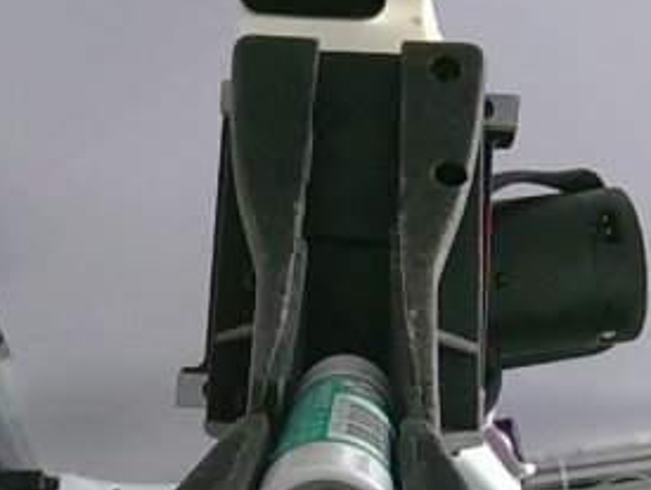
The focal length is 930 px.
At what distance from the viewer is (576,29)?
0.732 meters

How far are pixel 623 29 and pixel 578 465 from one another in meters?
0.426

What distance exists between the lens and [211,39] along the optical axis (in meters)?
0.744

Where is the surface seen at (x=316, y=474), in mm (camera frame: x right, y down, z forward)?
(-1, 28, 110)

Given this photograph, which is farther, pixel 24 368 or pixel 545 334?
pixel 24 368

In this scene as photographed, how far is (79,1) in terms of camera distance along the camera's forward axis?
28.78 inches

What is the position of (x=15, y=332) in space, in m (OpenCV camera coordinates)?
(-0.287, 0.082, 0.872)

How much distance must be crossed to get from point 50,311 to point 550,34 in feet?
1.642

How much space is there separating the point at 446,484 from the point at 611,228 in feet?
0.721

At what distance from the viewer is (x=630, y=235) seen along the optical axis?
30.9 cm

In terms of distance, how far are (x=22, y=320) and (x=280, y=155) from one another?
70.4cm

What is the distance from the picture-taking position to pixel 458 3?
0.725 meters

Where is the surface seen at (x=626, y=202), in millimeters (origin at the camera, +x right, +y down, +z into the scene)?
(104, -15, 318)

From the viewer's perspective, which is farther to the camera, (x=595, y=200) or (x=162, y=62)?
(x=162, y=62)

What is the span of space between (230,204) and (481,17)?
0.535 meters

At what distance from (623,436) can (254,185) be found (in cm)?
80.0

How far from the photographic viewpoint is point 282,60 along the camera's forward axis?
23.6 cm

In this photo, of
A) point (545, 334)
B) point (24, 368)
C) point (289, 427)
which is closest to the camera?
point (289, 427)

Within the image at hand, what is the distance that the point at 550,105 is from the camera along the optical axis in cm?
76.0

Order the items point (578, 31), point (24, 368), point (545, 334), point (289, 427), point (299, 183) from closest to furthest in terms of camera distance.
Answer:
point (289, 427) → point (299, 183) → point (545, 334) → point (578, 31) → point (24, 368)

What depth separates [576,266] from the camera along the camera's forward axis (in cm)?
30.6

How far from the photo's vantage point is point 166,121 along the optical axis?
77.5cm

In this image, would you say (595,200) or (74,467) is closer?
(595,200)
